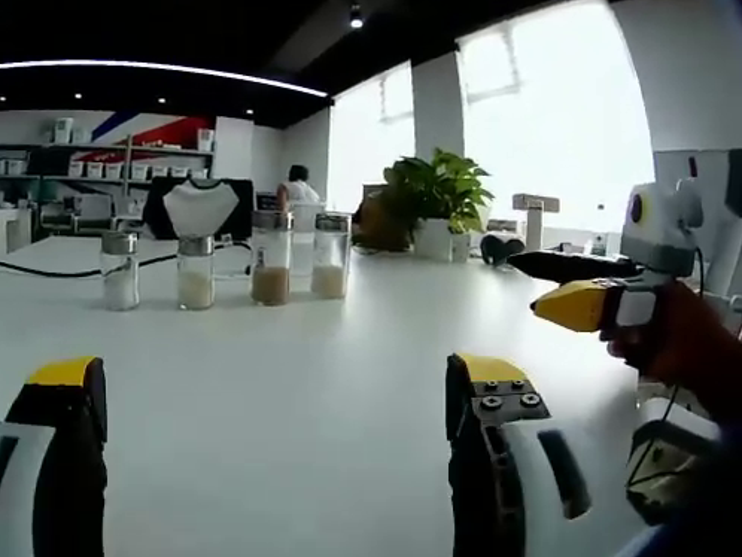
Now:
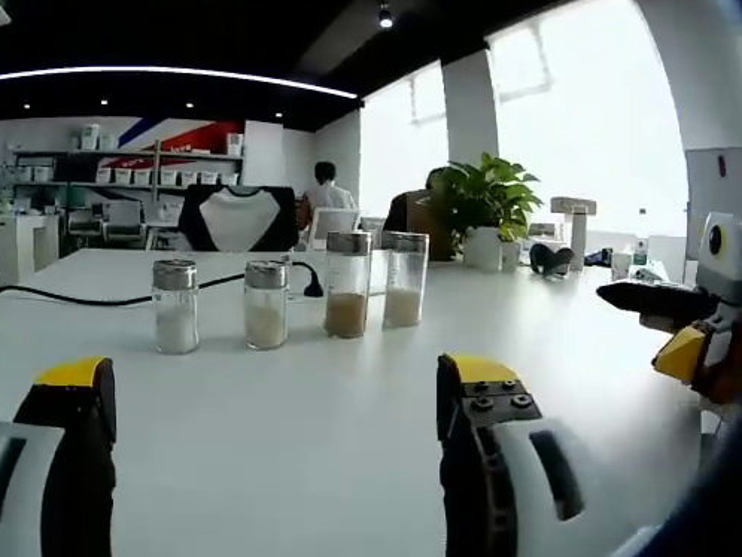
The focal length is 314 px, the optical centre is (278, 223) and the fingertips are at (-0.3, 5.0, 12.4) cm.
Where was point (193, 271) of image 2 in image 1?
[134, 238]
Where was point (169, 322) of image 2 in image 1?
[113, 283]
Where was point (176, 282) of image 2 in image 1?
[120, 247]
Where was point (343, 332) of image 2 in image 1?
[267, 300]
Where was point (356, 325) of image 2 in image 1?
[280, 294]
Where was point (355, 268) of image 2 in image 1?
[281, 244]
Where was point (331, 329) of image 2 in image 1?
[257, 297]
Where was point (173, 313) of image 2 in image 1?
[117, 275]
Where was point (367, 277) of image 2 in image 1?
[290, 251]
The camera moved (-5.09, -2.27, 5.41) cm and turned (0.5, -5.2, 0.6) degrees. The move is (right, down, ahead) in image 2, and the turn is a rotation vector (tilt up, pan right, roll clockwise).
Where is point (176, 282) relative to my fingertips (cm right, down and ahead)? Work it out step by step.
Match in image 1: (120, 247)
Lens distortion: significant, but it mostly cancels in the depth
With the camera's turn undone = (120, 247) rotated by (-0.5, 5.2, -0.6) degrees = (154, 250)
Disparity in y = 250 − 282 = -32 px
Pixels from centre = 250 − 223 = 27 px
Depth = (focal length × move down − pixels from centre × move ahead) / disparity = (314 × (-2.27) − 27 × 5.41) / (-32) = (-712.78 − 146.07) / (-32) = -858.85 / (-32) = 26.8 cm
Right of the camera ≈ -9.2 cm
Down from the camera ≈ 5.3 cm
Offset = (right, down, depth) − fingertips = (-9.2, 5.3, 26.8) − (-0.3, 5.0, 12.4) = (-8.9, 0.3, 14.4) cm
Would the fingertips close on that exact spot? no
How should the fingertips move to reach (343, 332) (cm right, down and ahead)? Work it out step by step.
Match in image 1: (267, 300)
Lens distortion: too large to triangulate
Depth ≈ 33.7 cm
Right of the camera ≈ 7.4 cm
Down from the camera ≈ 12.5 cm
Offset = (right, down, depth) − fingertips = (7.4, 12.5, 33.7) − (-0.3, 5.0, 12.4) = (7.7, 7.5, 21.3) cm
Would the fingertips close on that exact spot? no
